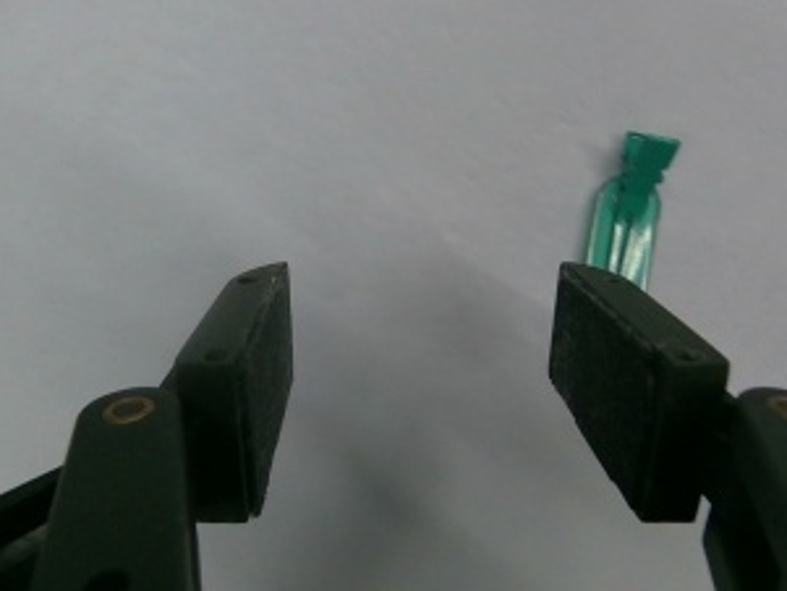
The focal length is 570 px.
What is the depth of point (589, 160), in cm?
13.3
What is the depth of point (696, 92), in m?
0.133
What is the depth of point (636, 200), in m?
0.131
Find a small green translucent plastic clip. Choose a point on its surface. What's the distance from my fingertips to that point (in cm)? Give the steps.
Where the fingertips would meet: at (423, 310), depth ≈ 11.2 cm
Small green translucent plastic clip: at (628, 213), depth ≈ 13.2 cm
Forward = object depth − fingertip depth = 13.2 − 11.2 = 2.0 cm
Right of the fingertips ≈ 4.9 cm
Down from the fingertips ≈ -2.1 cm
Straight-line distance = √(forward² + right² + down²) = √(2.0² + 4.9² + (-2.1)²) = 5.7 cm
